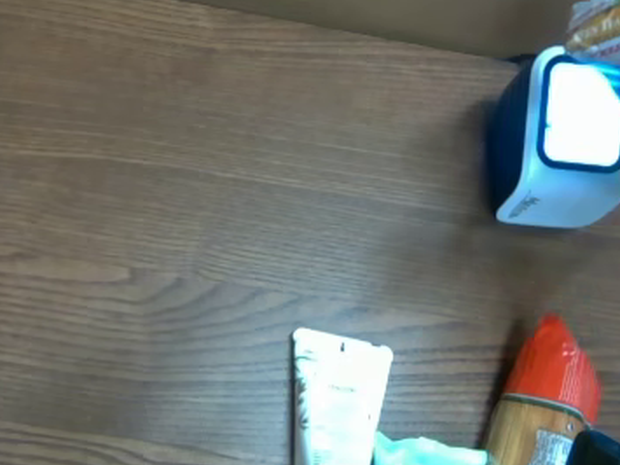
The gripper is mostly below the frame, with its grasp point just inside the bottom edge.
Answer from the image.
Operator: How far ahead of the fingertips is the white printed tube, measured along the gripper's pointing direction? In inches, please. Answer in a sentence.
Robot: The forward distance from the fingertips along the tool axis to the white printed tube is 10.7 in.
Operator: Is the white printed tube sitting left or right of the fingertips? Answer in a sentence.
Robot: To bring the tool in line with the white printed tube, nudge it right.
